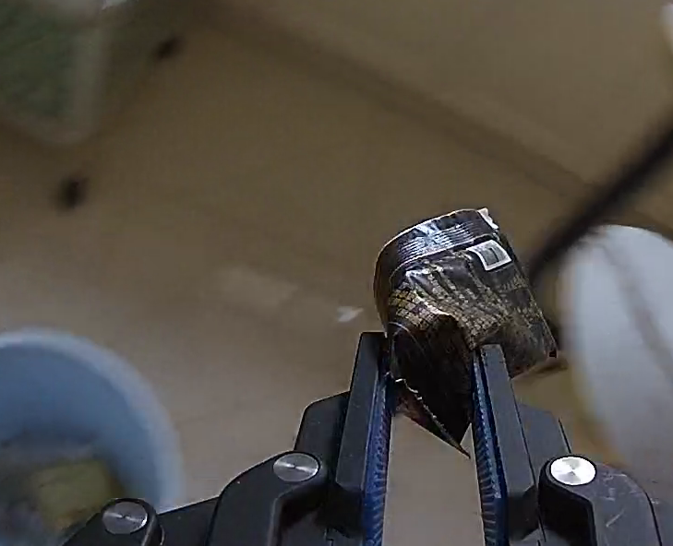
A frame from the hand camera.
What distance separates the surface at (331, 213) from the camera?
About 102.9 cm
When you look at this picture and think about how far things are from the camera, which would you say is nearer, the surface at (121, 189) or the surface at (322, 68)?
The surface at (121, 189)
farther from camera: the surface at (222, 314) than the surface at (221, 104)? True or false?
False
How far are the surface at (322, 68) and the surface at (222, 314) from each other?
About 62.3 cm
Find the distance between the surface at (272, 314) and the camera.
About 88.0 cm
